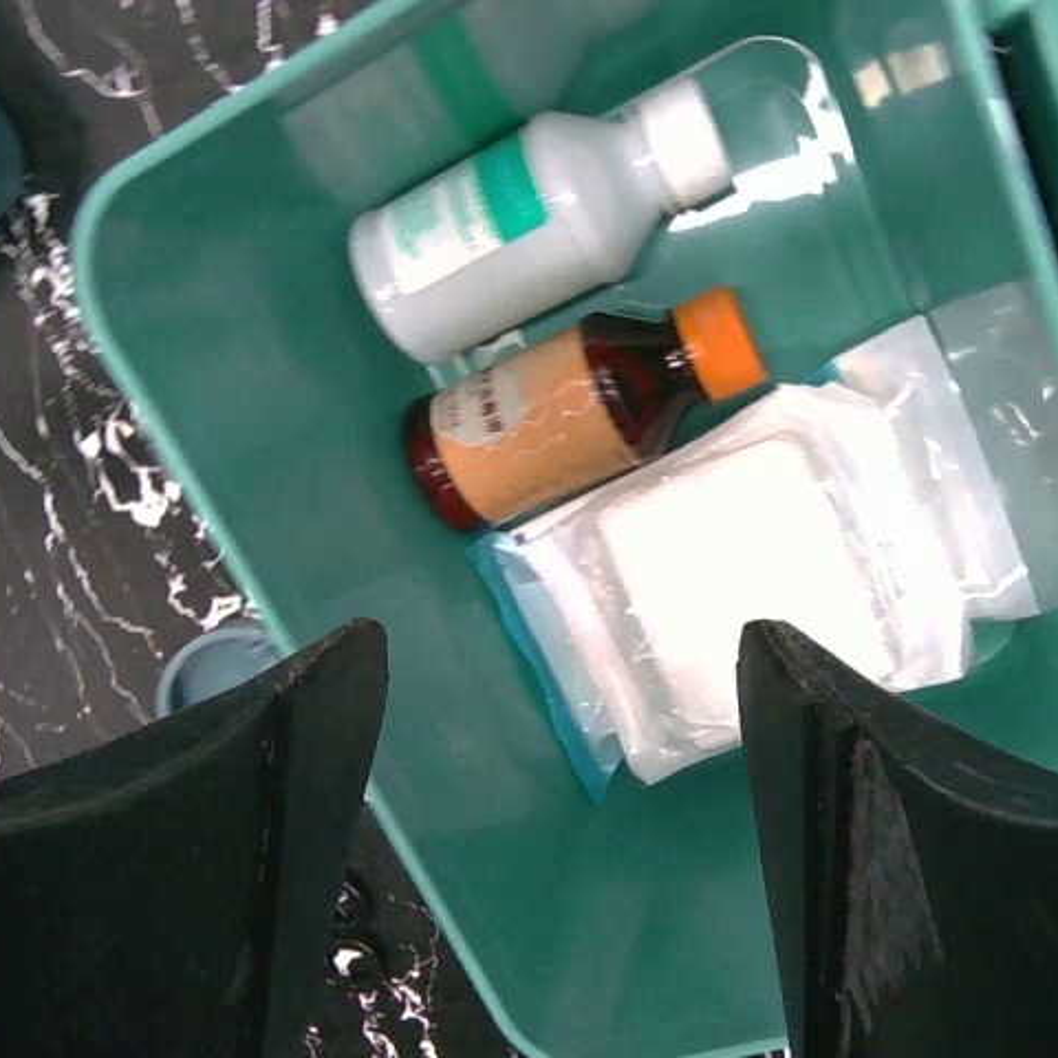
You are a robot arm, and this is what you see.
If a pan meant to centre the orange cap at (721, 351) went the wrong way, which edge of the view would the orange cap at (721, 351) drift toward, right or left?
A: left B: right
B
If the orange cap at (721, 351) is tapped gently on its left side as the camera sees it, so it shifts a bit, are the white bottle at (545, 219) and the orange cap at (721, 351) further apart or closer together afterwards?
A: closer together B: further apart
B
Would placing the white bottle at (545, 219) require less free space than placing the orange cap at (721, 351)?
A: yes B: no
B
At the same range, which of the orange cap at (721, 351) or the white bottle at (545, 219) would return fewer points to a depth camera?
A: the orange cap B: the white bottle
A
